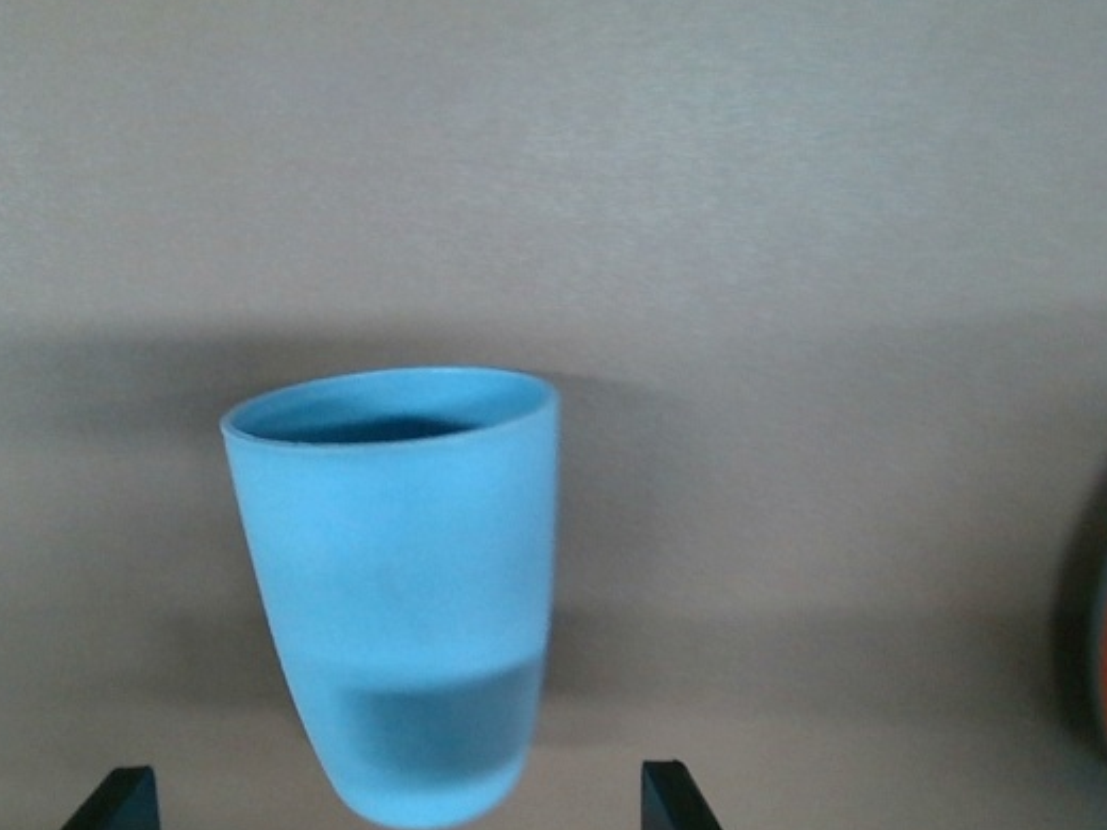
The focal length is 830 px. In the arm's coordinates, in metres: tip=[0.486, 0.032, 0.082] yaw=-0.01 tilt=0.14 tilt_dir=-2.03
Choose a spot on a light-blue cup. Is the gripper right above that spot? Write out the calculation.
Light-blue cup: pixel (397, 490)
Where the gripper would land: (415, 717)
Gap right in the picture ≈ -0.003 m
Gap up in the picture ≈ 0.056 m
Picture right, in the arm's axes = (cos(yaw), sin(yaw)) = (cos(-0.01), sin(-0.01)) = (1.000, -0.010)
Picture up, in the arm's axes = (-sin(yaw), cos(yaw)) = (0.010, 1.000)
Move = gap right × picture right + gap up × picture up = -0.003 × (1.000, -0.010) + 0.056 × (0.010, 1.000) = (-0.002, 0.056) m
Target = tip + move = (0.486, 0.032) + (-0.002, 0.056) = (0.484, 0.088) m
Distance to move = √((-0.002)² + 0.056²) = 0.056 m
Lined up (within 0.02 m)? 0.056 ≥ 0.02, so no
